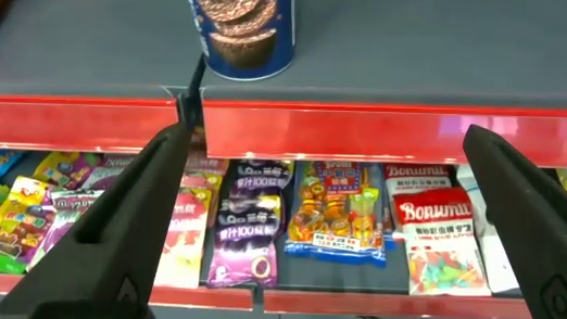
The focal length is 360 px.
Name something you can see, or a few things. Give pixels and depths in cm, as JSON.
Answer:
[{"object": "blue can", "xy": [244, 4], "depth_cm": 20.3}]

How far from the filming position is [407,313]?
55.2cm

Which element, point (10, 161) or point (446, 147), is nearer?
point (446, 147)

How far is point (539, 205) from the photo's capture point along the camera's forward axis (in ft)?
0.276

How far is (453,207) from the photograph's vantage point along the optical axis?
56.9 cm

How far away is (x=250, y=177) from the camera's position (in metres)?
0.664

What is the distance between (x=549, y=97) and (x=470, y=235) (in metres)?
0.388

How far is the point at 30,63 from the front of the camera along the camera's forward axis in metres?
0.271

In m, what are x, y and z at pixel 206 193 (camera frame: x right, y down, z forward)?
(-0.131, 0.060, 0.628)

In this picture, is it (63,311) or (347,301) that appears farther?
(347,301)

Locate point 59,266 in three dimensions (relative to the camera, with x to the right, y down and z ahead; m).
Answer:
(-0.044, 0.021, 0.073)

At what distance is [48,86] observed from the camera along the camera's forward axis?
25.6 centimetres

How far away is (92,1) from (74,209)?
0.448 m

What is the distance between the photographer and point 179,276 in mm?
575

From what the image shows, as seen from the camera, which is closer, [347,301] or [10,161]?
[347,301]

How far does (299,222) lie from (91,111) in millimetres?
393

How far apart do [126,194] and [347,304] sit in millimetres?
527

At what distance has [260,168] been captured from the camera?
67.2 cm
